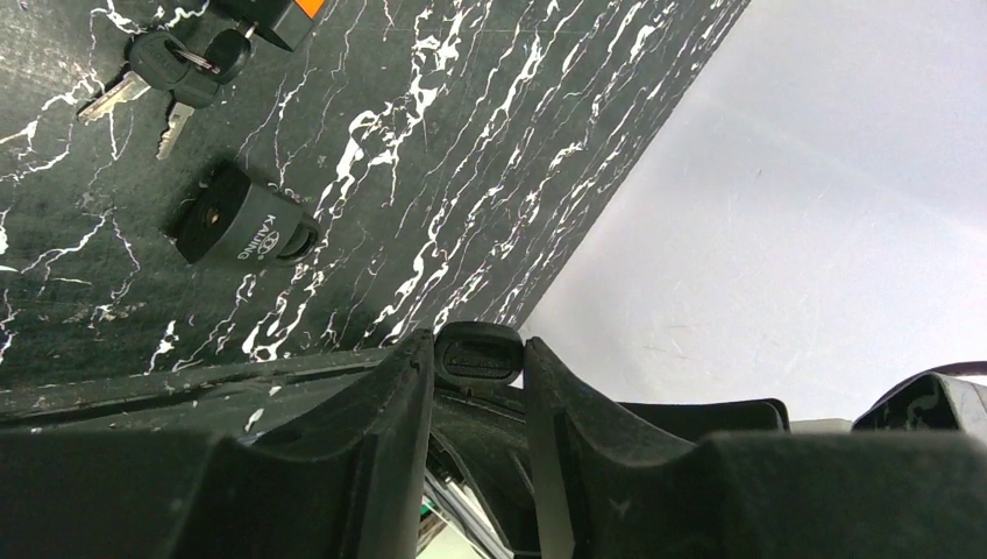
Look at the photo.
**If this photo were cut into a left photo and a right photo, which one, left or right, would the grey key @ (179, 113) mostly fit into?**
left

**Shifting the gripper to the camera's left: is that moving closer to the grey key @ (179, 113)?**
yes

